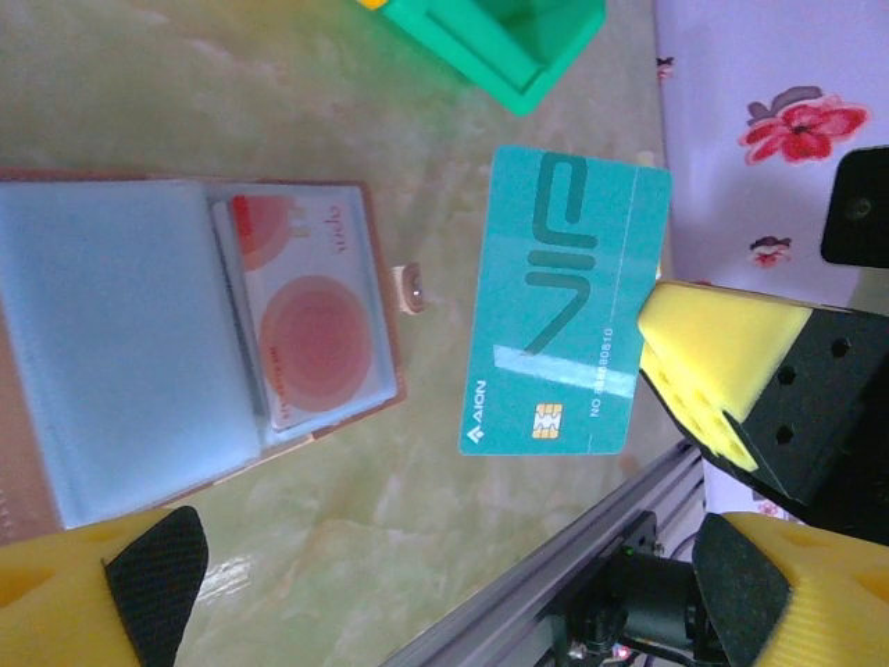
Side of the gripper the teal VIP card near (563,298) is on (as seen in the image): right
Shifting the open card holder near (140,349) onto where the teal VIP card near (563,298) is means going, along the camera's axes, 0.124m to the right, 0.015m up and 0.012m back.
